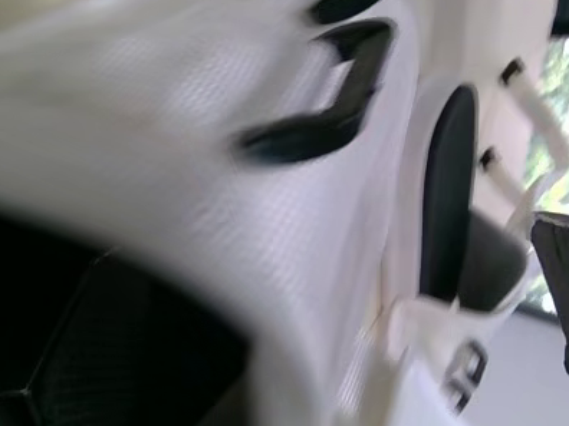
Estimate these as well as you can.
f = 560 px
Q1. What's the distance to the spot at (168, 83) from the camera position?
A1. Close to 6.4 cm.

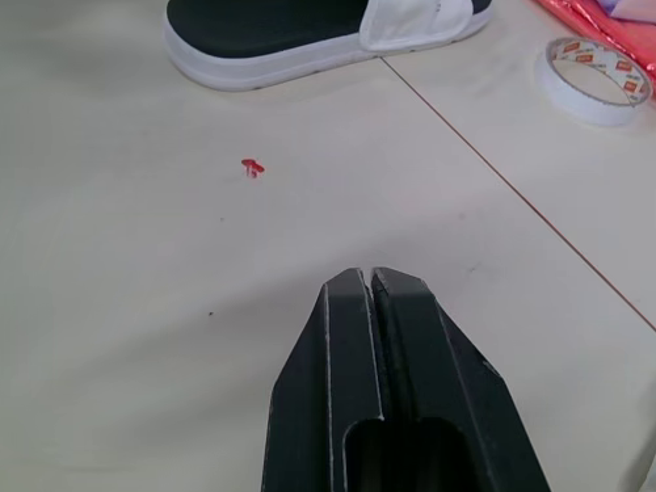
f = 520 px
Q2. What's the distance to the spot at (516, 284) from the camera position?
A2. Close to 24.0 cm.

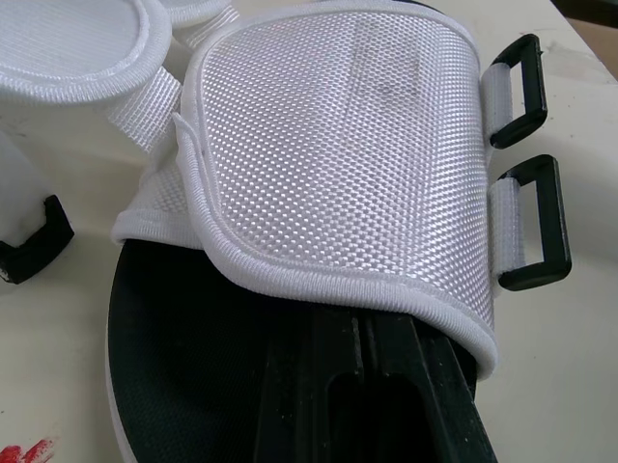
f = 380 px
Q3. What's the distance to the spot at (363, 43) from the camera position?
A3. Close to 9.8 cm.

